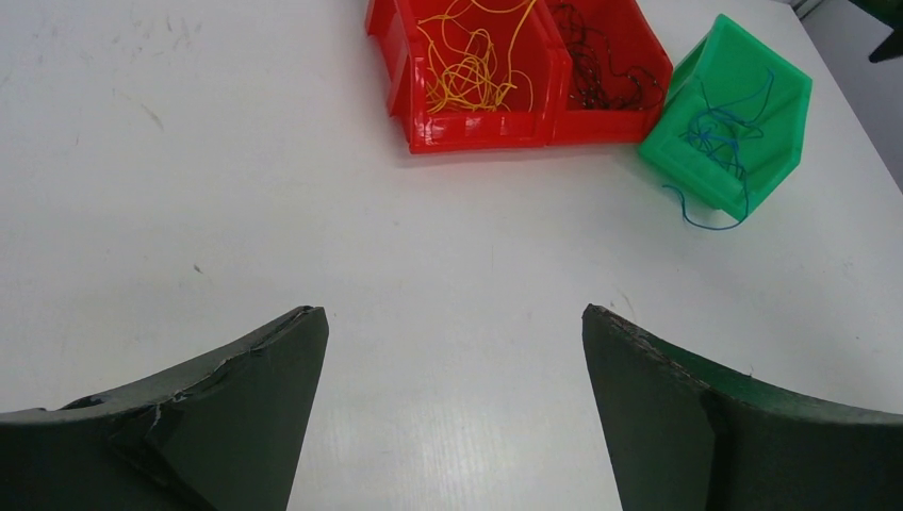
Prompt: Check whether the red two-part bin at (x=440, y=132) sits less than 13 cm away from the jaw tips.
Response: No

